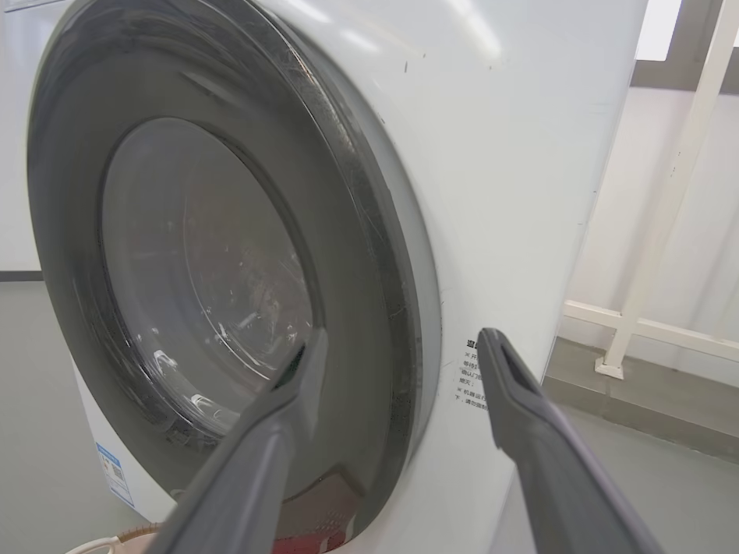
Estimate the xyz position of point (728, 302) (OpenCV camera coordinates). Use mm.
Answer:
(833, 60, 827)

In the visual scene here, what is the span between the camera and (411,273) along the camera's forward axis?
7.61 inches

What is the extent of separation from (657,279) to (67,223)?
1.120 m

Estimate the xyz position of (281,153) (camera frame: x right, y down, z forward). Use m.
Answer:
(-0.050, -0.070, 0.217)

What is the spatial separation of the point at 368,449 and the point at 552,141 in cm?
20.4

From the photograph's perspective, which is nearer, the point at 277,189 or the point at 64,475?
the point at 277,189

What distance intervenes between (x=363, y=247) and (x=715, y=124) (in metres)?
0.955

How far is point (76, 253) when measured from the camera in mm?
404

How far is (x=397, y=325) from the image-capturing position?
20.0 centimetres

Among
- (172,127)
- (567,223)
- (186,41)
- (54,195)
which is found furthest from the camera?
(54,195)

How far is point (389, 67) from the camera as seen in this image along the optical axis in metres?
0.199

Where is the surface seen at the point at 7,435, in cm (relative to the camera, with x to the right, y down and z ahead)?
(-71.3, 31.3, 74.7)

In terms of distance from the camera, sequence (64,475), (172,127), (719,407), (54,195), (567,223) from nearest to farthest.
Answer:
(567,223), (172,127), (54,195), (64,475), (719,407)

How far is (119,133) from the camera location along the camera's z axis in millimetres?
321

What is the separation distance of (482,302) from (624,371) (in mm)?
1013

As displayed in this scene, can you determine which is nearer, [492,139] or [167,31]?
[492,139]

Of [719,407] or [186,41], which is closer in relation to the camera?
[186,41]

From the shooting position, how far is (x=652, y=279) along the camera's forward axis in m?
0.831

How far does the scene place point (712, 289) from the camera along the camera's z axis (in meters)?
0.835

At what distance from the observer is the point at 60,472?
680 mm

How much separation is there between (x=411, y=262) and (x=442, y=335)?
2.46 inches

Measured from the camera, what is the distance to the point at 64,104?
319 mm

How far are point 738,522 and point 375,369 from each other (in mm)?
938
